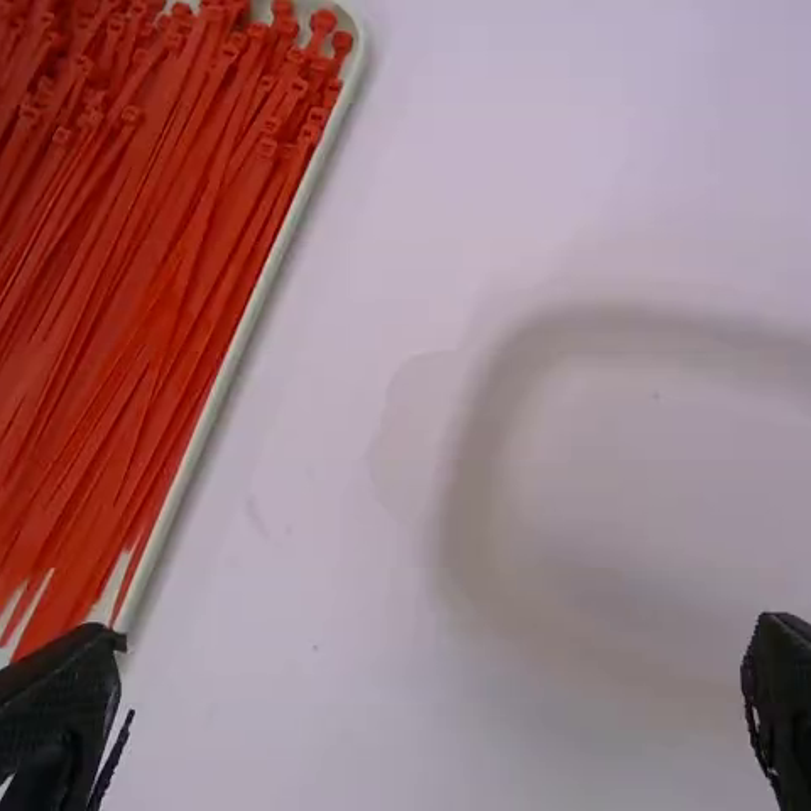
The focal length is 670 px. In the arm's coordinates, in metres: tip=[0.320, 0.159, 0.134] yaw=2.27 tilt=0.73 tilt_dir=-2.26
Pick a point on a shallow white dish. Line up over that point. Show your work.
Shallow white dish: pixel (683, 492)
Spot straight below the gripper: (509, 616)
Gap right in the image ≈ 0.068 m
Gap up in the image ≈ 0.045 m
Image right, in the arm's axes = (cos(yaw), sin(yaw)) = (cos(2.27), sin(2.27)) = (-0.644, 0.765)
Image up, in the arm's axes = (-sin(yaw), cos(yaw)) = (-0.765, -0.644)
Move = gap right × image right + gap up × image up = 0.068 × (-0.644, 0.765) + 0.045 × (-0.765, -0.644) = (-0.078, 0.023) m
Target = tip + move = (0.320, 0.159) + (-0.078, 0.023) = (0.242, 0.182) m
Length of the move = √((-0.078)² + 0.023²) = 0.081 m
Lined up before the move (within 0.02 m)? 0.081 ≥ 0.02, so no
